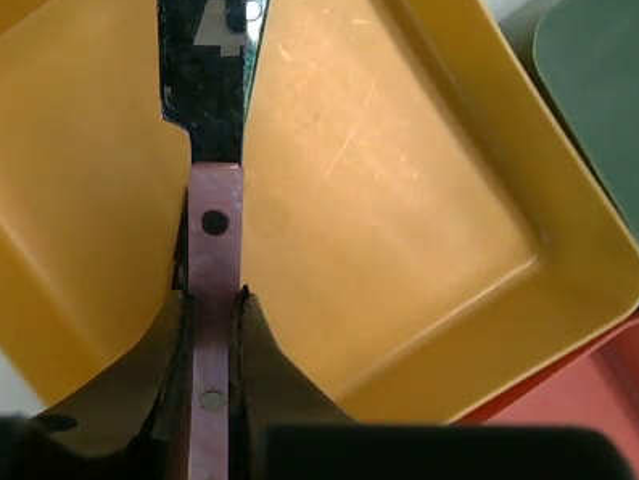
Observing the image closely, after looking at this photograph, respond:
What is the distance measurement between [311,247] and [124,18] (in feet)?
0.36

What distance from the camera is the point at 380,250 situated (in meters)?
0.25

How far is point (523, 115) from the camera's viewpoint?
0.676 feet

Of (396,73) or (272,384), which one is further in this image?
(396,73)

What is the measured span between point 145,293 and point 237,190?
13.1 centimetres

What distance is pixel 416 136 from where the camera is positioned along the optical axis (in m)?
0.25

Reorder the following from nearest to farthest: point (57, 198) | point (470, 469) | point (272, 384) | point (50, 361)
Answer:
point (470, 469) < point (272, 384) < point (50, 361) < point (57, 198)

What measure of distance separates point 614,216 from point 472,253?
0.07m

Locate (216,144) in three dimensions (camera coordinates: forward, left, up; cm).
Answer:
(12.3, 2.0, 1.9)

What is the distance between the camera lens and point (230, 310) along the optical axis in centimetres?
12.8

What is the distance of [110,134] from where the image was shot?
23.1 cm

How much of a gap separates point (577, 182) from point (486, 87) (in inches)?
1.67

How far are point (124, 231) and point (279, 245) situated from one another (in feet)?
0.20

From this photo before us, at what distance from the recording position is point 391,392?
24.6 cm

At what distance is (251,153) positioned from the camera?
23.9 centimetres

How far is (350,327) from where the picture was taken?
257 millimetres

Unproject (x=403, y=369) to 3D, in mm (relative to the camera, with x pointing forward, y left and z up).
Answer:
(255, -32, -51)

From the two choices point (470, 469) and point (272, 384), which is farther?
point (272, 384)

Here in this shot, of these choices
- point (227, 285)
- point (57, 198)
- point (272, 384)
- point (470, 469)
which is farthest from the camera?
point (57, 198)

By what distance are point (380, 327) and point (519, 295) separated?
54mm

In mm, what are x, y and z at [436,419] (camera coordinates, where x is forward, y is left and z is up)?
(214, -38, -59)

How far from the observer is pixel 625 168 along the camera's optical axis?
0.26m

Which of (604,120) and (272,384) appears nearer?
(272,384)
